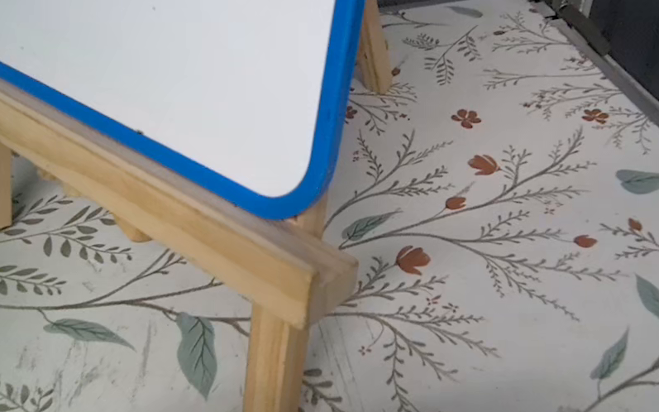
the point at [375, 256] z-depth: 262 mm
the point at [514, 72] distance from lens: 373 mm
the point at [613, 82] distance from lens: 362 mm
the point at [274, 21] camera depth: 142 mm
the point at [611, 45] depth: 441 mm
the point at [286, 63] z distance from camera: 143 mm
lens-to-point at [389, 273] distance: 254 mm
